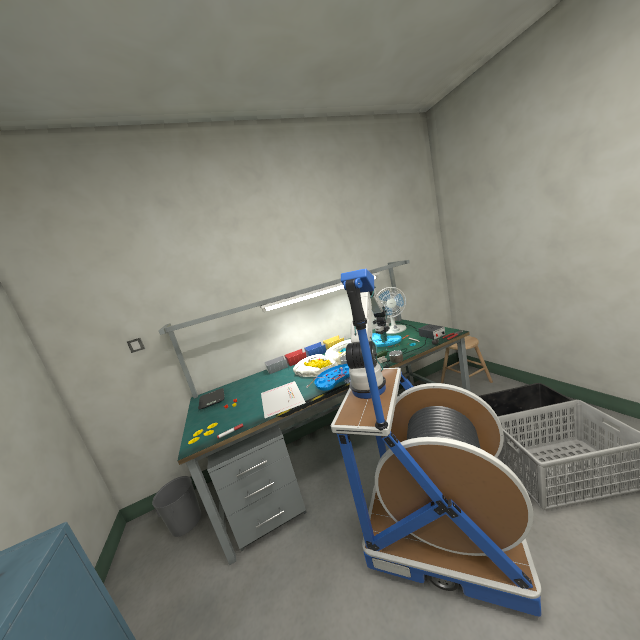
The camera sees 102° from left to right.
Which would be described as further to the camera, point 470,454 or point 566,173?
point 566,173

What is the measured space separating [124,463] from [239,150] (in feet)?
7.945

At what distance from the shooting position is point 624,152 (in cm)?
144.2

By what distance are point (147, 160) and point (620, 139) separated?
2.831 metres

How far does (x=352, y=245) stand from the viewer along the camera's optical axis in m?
2.323

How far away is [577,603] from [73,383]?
279.8 cm

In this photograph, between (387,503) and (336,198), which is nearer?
(387,503)

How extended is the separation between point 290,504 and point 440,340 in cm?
146.5

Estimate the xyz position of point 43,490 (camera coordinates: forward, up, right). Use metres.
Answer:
(1.334, -0.886, -1.436)

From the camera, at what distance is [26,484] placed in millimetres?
1255

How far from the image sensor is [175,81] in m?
1.385

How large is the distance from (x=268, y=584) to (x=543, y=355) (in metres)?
2.516

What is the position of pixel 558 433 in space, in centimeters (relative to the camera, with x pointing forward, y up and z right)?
(165.5, -73.2, 153.7)

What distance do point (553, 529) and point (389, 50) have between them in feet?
9.022

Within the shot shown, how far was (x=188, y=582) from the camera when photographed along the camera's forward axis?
140.9 centimetres

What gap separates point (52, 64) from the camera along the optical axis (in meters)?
1.134

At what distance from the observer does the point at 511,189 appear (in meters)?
1.992

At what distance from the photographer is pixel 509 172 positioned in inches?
77.55

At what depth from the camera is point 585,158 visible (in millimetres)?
1585

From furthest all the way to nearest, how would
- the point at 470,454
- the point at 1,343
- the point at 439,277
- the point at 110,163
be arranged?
the point at 439,277 > the point at 110,163 > the point at 1,343 > the point at 470,454

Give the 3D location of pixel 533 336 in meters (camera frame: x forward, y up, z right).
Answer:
(2.169, -0.139, 1.803)

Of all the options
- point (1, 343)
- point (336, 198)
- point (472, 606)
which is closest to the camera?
point (472, 606)
